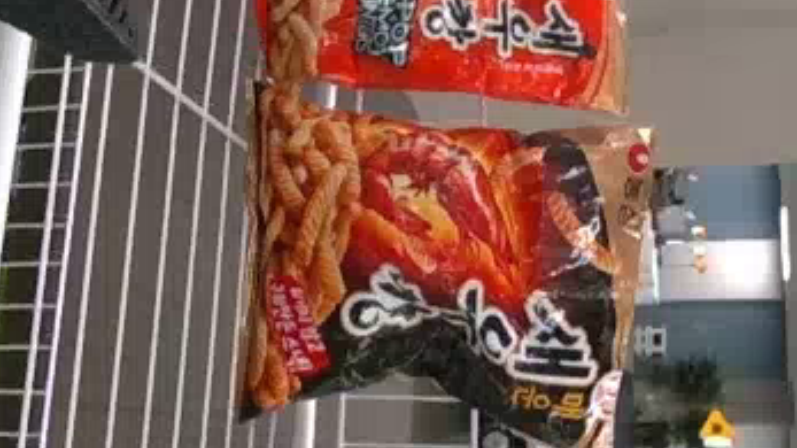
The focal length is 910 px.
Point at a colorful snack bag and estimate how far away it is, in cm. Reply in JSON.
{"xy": [465, 256], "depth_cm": 42.0}
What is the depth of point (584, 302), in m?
0.443
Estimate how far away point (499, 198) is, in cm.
43.3
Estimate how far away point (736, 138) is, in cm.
201.5
